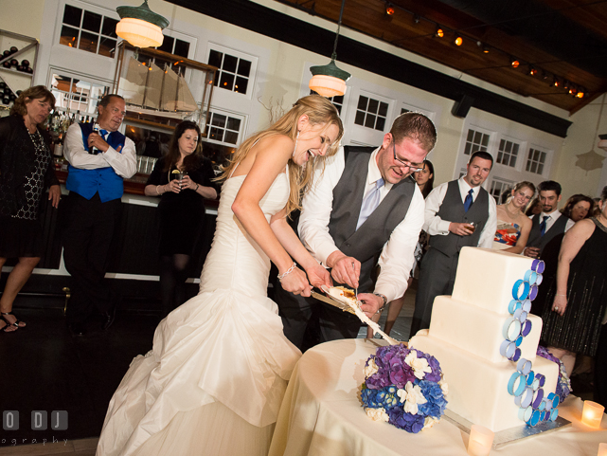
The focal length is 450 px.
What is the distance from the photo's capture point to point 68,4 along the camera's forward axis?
531cm

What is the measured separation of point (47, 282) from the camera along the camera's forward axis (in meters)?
3.64

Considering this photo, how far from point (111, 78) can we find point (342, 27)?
3.47m

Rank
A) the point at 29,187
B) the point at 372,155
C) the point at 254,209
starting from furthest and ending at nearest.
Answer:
the point at 29,187, the point at 372,155, the point at 254,209

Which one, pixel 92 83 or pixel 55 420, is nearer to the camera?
pixel 55 420

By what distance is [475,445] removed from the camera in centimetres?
112

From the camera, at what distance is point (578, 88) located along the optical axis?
887cm

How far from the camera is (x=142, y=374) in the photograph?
1.74 metres

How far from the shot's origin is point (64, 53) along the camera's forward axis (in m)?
5.38

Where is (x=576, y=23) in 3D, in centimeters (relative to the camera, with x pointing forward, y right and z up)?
(634, 376, 282)

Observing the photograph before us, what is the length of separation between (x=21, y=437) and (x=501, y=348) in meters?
2.03

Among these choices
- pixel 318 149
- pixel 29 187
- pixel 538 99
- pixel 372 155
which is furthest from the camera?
pixel 538 99

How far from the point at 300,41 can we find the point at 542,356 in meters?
6.11

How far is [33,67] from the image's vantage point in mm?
5255

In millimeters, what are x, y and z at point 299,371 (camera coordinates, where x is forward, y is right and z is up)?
(1440, -12, -454)

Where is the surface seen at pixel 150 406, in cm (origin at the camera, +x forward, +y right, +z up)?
(159, -54, -63)

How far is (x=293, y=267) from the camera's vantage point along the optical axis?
1.65 meters

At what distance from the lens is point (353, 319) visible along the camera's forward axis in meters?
2.30

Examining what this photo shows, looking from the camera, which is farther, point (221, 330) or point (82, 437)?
point (82, 437)

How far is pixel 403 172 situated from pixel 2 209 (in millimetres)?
2560

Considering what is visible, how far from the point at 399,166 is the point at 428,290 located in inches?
68.7

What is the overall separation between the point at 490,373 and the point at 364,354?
561 millimetres
